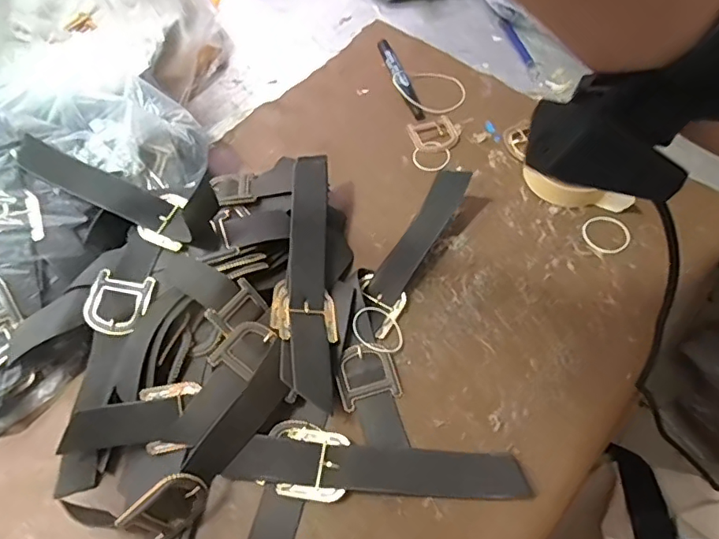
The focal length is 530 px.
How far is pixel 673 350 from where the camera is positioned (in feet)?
3.414

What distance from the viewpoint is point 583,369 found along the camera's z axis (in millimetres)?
415

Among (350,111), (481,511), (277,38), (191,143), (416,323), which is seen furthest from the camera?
(277,38)

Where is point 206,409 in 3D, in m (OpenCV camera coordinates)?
(-0.114, 0.105, 0.393)

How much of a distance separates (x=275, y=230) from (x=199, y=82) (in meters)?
0.282

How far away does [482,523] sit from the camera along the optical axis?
36.6 centimetres

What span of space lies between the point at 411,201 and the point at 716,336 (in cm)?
89.8

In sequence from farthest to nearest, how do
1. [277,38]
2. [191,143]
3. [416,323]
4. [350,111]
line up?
[277,38]
[350,111]
[191,143]
[416,323]

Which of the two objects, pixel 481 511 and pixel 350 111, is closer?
pixel 481 511

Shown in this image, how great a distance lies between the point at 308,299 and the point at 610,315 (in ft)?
0.833

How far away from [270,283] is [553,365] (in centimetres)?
24.1

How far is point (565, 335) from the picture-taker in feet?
1.427

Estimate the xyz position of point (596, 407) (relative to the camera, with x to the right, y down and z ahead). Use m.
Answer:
(0.180, 0.105, 0.399)

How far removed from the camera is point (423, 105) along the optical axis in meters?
0.584

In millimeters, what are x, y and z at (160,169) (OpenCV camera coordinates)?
(-190, -96, 501)

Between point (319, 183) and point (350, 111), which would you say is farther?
point (350, 111)

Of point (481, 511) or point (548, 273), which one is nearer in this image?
point (481, 511)

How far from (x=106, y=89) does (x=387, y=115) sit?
285 millimetres

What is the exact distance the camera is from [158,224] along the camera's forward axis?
0.458 metres

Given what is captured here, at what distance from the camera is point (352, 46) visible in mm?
666

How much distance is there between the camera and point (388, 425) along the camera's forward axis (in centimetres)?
40.2

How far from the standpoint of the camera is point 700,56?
0.177 meters

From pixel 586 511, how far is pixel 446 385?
0.230 meters
